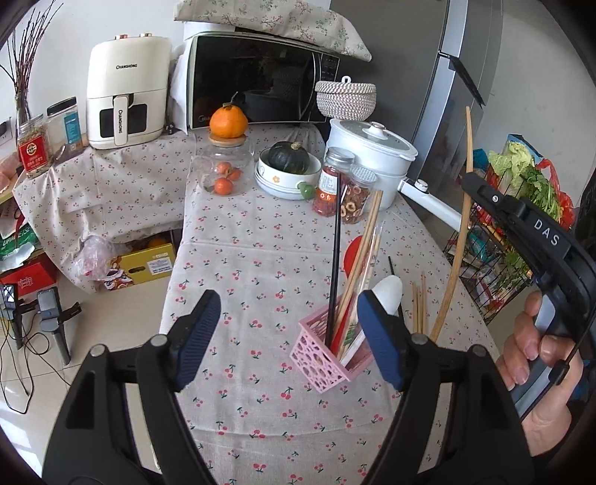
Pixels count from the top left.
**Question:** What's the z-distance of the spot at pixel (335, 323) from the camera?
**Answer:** 22.6cm

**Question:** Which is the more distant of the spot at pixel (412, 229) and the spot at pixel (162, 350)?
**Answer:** The spot at pixel (412, 229)

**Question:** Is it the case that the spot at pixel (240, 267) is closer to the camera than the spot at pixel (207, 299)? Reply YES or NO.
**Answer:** NO

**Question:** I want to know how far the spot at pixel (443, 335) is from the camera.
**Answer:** 30.9cm

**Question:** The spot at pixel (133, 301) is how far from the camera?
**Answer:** 56.7cm

